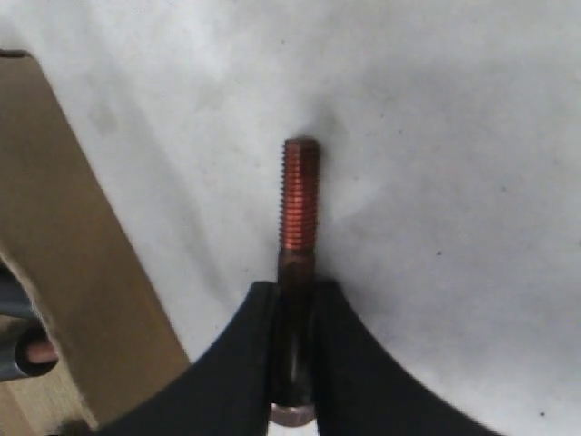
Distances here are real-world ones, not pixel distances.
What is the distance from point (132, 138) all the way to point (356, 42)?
67mm

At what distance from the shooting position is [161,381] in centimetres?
13.8

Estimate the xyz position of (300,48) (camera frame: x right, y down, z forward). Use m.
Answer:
(0.002, -0.033, 0.100)

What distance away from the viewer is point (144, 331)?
5.47 inches

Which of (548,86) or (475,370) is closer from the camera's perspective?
(548,86)

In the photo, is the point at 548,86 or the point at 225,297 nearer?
the point at 548,86

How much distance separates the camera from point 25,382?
0.181 m

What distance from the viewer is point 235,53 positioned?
106 millimetres

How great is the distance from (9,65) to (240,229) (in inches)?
3.28

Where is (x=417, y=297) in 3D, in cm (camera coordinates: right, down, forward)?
(3.0, 2.3, 10.7)

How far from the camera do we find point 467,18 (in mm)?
86

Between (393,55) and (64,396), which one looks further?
(64,396)

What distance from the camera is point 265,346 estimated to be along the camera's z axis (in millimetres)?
87

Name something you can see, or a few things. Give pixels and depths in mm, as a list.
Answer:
- copper bolt [300, 195]: 105 mm

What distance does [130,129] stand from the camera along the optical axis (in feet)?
0.410

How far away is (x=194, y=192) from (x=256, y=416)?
0.217ft

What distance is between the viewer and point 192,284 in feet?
0.437

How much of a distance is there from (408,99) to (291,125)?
27mm
